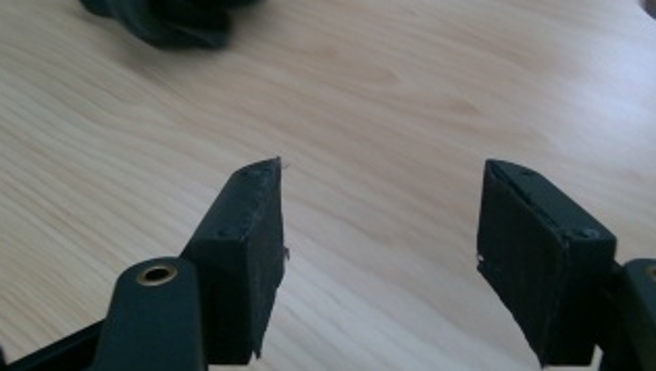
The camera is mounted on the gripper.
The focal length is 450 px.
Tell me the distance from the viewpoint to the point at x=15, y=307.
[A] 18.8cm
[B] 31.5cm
[A]
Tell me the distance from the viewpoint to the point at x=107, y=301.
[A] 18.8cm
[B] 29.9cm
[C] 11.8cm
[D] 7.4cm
[A]
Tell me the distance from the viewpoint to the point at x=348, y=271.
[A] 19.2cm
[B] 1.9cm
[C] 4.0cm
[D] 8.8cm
[A]
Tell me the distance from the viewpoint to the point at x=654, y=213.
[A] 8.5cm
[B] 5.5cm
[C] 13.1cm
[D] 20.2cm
[D]
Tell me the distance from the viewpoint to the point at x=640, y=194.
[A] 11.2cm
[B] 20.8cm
[B]
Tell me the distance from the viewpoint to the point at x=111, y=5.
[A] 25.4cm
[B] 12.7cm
[A]
